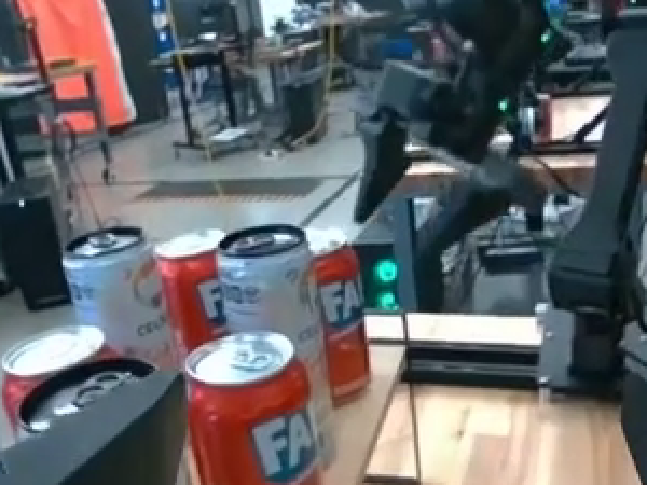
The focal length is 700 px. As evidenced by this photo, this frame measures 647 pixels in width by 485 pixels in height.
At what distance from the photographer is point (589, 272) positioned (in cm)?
70.2

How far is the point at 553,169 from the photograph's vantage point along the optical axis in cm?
175.4

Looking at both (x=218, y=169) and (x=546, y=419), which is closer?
(x=546, y=419)

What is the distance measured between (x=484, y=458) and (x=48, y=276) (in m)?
3.402

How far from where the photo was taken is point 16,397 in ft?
1.196

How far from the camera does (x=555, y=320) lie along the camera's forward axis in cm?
86.9

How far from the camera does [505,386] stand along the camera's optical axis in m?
0.786

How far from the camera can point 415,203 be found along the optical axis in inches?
76.86

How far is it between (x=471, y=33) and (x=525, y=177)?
0.361ft

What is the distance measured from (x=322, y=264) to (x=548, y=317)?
1.613 ft

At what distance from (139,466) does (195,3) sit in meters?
5.638

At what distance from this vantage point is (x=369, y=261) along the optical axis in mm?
2553

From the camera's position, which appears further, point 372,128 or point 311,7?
point 311,7

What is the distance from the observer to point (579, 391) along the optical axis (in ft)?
2.420

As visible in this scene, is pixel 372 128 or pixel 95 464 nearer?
pixel 95 464

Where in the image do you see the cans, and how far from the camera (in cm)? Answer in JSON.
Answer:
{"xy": [259, 451], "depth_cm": 33.3}

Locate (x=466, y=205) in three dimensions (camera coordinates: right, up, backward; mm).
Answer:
(106, 27, -514)

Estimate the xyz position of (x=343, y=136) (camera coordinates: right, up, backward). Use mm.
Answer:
(174, 856, -5766)
